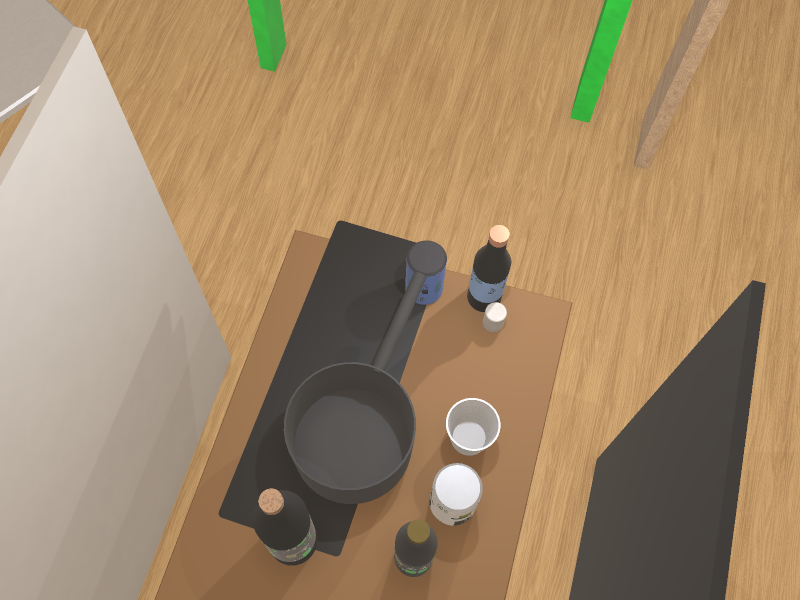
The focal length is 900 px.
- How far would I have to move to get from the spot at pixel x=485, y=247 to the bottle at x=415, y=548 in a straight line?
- approx. 0.48 meters
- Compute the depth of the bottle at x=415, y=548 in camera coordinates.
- approx. 1.21 meters
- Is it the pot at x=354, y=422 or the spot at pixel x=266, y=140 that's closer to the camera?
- the pot at x=354, y=422
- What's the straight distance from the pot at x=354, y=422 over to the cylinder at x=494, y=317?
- approx. 0.29 meters
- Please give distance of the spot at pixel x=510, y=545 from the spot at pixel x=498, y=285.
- approx. 0.41 meters
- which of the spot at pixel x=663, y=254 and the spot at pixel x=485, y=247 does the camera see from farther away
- the spot at pixel x=663, y=254
